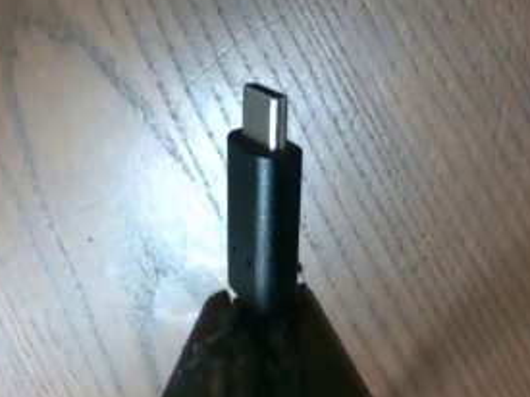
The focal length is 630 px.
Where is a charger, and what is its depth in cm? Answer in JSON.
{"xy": [263, 211], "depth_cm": 8.6}
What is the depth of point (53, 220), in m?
0.26
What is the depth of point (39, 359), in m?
0.27
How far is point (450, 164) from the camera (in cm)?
18.3
